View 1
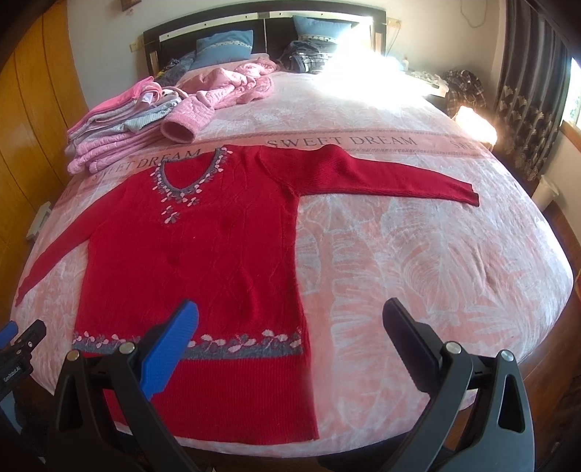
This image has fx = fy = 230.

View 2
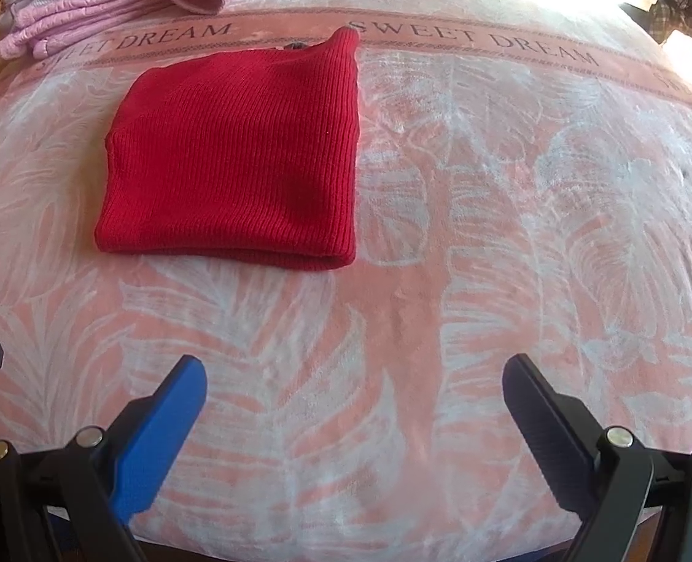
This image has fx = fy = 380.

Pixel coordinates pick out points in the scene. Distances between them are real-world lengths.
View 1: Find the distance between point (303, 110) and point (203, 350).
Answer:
About 712 mm.
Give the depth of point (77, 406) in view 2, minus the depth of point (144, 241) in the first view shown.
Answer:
-129 mm.
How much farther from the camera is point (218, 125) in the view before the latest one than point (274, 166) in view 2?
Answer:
344 mm.
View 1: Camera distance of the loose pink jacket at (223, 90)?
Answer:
About 723 mm.
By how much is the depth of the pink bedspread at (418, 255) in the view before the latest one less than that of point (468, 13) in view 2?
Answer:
172 mm.
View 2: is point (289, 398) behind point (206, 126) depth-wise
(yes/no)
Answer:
No.
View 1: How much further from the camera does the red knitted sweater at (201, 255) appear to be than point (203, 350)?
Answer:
About 83 mm.
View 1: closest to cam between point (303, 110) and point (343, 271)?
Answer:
Point (343, 271).
